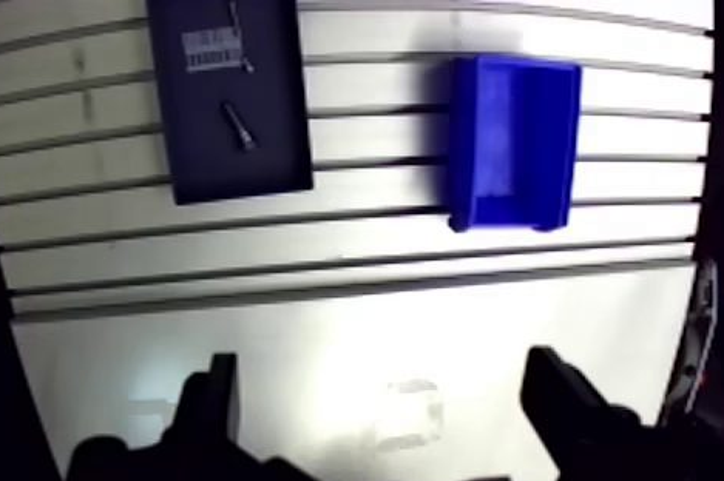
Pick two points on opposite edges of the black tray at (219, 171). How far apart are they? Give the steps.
True span ~ 12.6 cm
Opposite edges: (161, 102), (302, 89)
Span in the image = sqrt((302 - 161)**2 + (102 - 89)**2) = 142 px
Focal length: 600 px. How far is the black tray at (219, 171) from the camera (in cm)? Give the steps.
Distance = focal length * true span / span in the image = 600 * 12.6 / 142 = 53.2 cm
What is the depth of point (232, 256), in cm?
57.6
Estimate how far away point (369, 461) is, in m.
0.675
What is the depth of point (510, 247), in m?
0.588
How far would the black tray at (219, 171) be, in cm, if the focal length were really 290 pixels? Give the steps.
Distance = focal length * true span / span in the image = 290 * 12.6 / 142 = 25.7 cm
